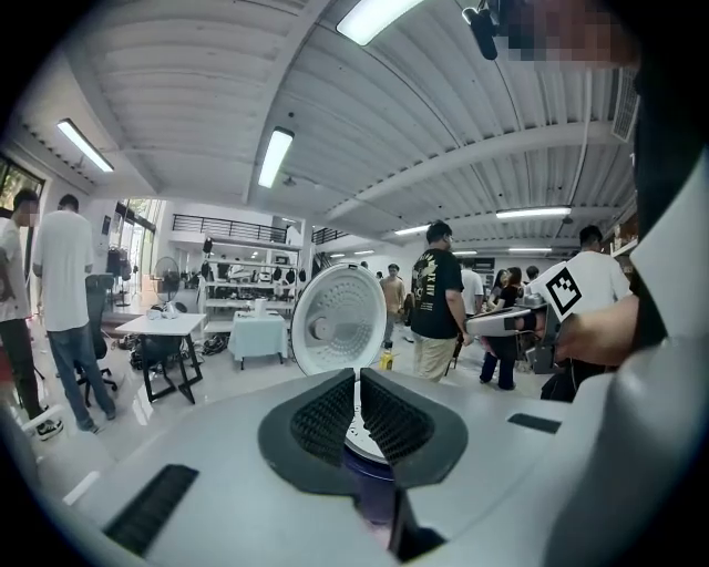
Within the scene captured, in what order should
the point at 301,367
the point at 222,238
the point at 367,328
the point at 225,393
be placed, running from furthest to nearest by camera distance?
the point at 222,238
the point at 225,393
the point at 367,328
the point at 301,367

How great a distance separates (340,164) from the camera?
6.834ft

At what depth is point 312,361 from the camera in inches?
11.88

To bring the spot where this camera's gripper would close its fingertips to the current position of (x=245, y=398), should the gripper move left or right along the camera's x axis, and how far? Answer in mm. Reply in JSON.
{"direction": "left", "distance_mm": 60}

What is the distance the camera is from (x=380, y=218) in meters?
3.81

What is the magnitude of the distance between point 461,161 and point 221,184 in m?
3.76

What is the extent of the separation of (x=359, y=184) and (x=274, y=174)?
1408mm

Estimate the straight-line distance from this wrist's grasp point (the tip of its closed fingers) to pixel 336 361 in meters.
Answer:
0.27

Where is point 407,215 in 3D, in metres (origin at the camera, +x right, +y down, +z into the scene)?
(1.259, -1.637, 3.596)

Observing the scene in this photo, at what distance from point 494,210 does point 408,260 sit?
240.1cm

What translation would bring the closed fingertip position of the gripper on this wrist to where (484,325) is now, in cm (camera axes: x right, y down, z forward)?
(18.7, 0.4, 9.7)

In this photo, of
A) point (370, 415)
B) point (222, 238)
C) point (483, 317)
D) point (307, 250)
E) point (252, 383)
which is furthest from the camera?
point (307, 250)

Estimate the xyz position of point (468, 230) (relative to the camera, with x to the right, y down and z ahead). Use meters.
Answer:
(2.943, -1.413, 3.669)

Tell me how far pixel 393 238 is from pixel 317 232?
222.6 cm

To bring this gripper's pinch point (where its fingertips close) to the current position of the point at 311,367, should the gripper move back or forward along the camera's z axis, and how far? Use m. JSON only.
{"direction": "forward", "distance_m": 0.184}

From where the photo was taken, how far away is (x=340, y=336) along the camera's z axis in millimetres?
359

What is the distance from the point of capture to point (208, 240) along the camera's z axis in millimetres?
2310

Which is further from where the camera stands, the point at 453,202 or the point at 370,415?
the point at 453,202

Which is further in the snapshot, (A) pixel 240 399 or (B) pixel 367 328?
(B) pixel 367 328

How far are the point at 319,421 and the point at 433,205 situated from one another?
12.221ft

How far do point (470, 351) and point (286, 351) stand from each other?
3299 mm

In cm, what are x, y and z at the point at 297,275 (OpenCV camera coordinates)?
(-111.7, -22.4, 330.6)

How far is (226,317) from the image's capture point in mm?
3096

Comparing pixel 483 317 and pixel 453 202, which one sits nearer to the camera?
pixel 483 317

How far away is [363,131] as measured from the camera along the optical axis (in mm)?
1444

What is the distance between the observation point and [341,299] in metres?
0.36

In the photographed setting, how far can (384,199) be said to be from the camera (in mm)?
3012
